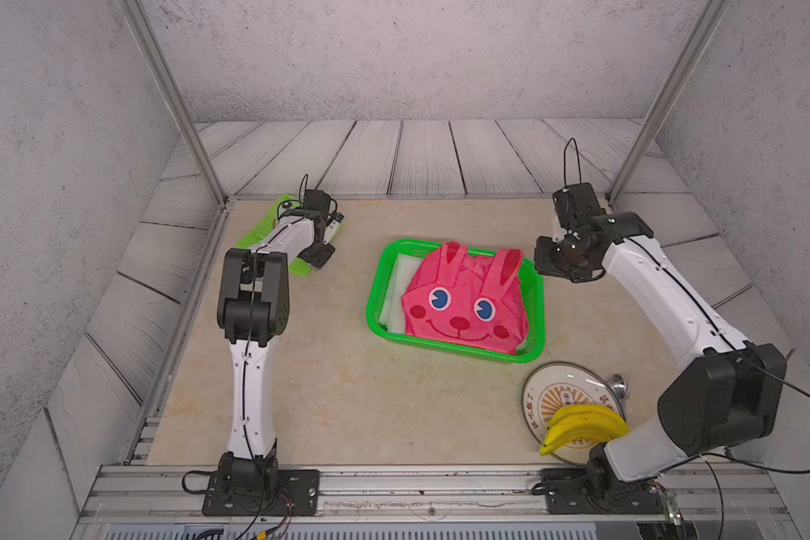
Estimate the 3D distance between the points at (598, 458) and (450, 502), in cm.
26.6
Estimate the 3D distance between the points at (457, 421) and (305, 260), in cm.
48.7
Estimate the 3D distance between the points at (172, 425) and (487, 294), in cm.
70.4
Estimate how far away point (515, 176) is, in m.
1.22
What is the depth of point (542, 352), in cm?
83.5
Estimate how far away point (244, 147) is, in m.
1.14
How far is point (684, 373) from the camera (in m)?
0.45
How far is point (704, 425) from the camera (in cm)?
43.7
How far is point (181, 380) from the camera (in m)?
0.90
